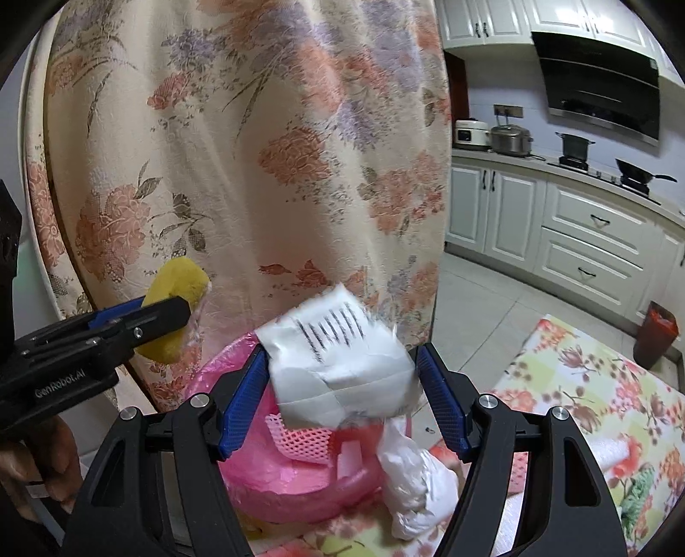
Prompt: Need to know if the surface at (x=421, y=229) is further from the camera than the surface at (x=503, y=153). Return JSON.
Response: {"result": false}

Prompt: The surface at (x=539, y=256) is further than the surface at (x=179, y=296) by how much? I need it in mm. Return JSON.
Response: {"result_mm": 1167}

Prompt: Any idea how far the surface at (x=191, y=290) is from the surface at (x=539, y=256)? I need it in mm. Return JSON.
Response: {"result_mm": 1748}

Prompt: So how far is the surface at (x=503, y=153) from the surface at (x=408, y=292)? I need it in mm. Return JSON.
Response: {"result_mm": 1473}

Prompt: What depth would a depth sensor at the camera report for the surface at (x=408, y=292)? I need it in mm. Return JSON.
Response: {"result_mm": 540}

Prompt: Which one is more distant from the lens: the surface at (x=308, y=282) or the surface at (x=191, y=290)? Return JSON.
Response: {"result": "surface at (x=308, y=282)"}

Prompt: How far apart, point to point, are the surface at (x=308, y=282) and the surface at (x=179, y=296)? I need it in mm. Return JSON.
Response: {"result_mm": 235}

